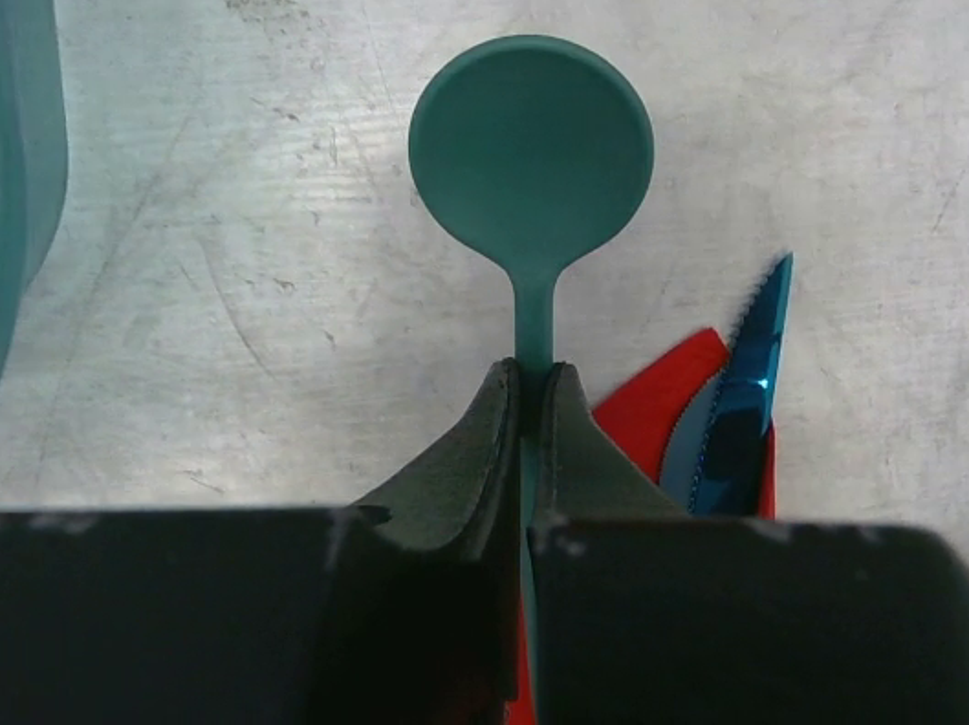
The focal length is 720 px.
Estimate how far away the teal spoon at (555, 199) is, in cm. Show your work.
Actual size ≈ 3.7 cm
Edge pixels: (467, 244), (652, 151)
Apparent size = √((652 − 467)² + (244 − 151)²) = 207 px
Depth = focal length × actual size ÷ apparent size = 720 × 3.7 ÷ 207 = 12.9 cm
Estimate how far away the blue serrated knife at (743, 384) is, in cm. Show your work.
Actual size ≈ 1.5 cm
Edge pixels: (722, 380), (774, 390)
Apparent size = √((774 − 722)² + (390 − 380)²) = 53 px
Depth = focal length × actual size ÷ apparent size = 720 × 1.5 ÷ 53 = 20.4 cm
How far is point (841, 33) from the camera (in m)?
0.19
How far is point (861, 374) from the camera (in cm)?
20.3
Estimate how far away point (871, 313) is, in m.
0.20
